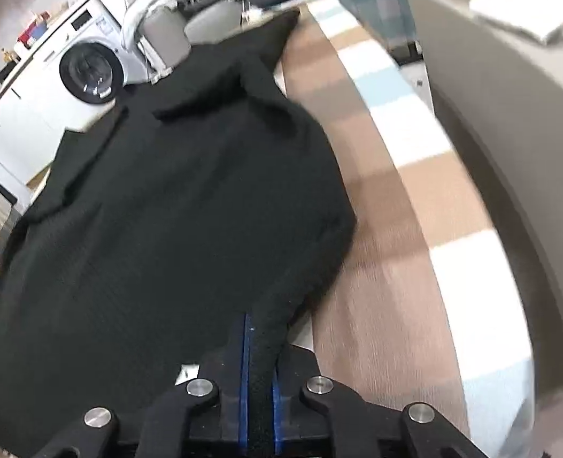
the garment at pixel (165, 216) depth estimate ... 10 in
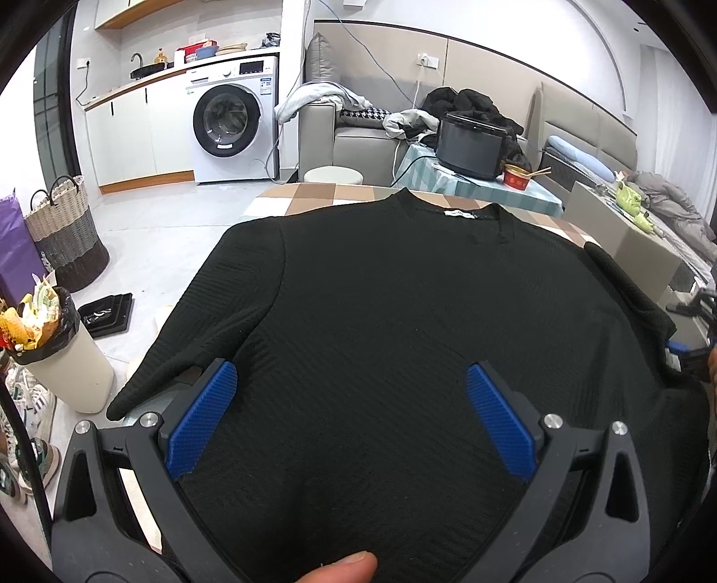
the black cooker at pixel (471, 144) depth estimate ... 33 in
